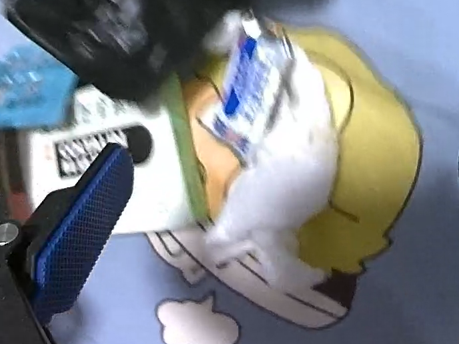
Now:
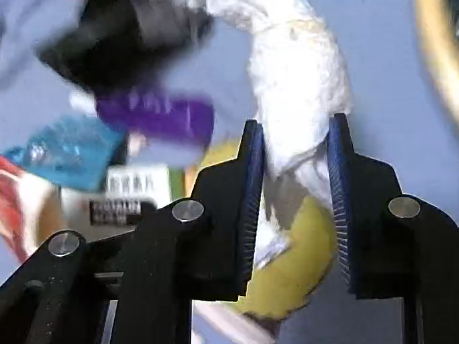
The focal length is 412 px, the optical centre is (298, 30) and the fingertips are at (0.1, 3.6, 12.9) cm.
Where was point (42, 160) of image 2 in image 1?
out of view
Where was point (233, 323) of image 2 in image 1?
[283, 289]
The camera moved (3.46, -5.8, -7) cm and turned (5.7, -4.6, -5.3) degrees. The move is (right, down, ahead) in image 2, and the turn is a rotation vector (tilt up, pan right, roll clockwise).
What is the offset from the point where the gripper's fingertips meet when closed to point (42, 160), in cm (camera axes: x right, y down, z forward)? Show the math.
In image 1: out of view, so can't triangulate
Depth ≈ 26.2 cm
Right of the camera ≈ -19.8 cm
Down from the camera ≈ 10.1 cm
Offset = (right, down, depth) − fingertips = (-19.8, 10.1, 26.2) − (0.1, 3.6, 12.9) = (-19.9, 6.5, 13.3) cm
Between the fingers? no
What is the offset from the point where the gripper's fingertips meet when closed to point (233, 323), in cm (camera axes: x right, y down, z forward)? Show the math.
In image 1: (283, 289)
Lens distortion: too large to triangulate
Depth ≈ 21.2 cm
Right of the camera ≈ -4.2 cm
Down from the camera ≈ 18.8 cm
Offset = (right, down, depth) − fingertips = (-4.2, 18.8, 21.2) − (0.1, 3.6, 12.9) = (-4.3, 15.2, 8.3) cm
Between the fingers? no
